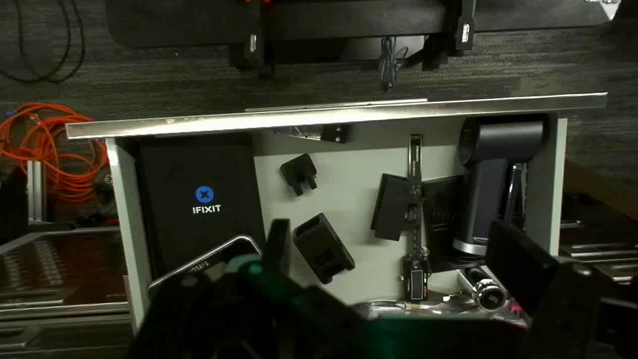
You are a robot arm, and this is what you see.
Is the spot at x=142, y=161 or is the spot at x=306, y=317 the farther one from the camera?
A) the spot at x=142, y=161
B) the spot at x=306, y=317
Answer: A
Is the drawer @ x=349, y=185 or is the spot at x=32, y=133 the farther one from the camera?
A) the spot at x=32, y=133
B) the drawer @ x=349, y=185
Answer: A
Is the spot at x=37, y=119 or is the spot at x=289, y=126 the farther one from the camera?
A) the spot at x=289, y=126
B) the spot at x=37, y=119
Answer: B
How far is the spot at x=289, y=126 to the drawer @ x=349, y=185?
A) 6.4 cm
B) 3.2 cm
C) 12.8 cm
D) 25.8 cm
Answer: C
Tell me how far it is between the spot at x=142, y=161 and the spot at x=37, y=119.
A) 155.6 cm
B) 310.0 cm
C) 219.6 cm
D) 110.2 cm
Answer: D
How far is the spot at x=241, y=76 from where the picture was taken?
A) 68.6 cm
B) 125.2 cm
Answer: B
What's the range from the camera to the spot at x=610, y=116?
A) 129.3 cm
B) 78.6 cm
C) 47.7 cm
Answer: A
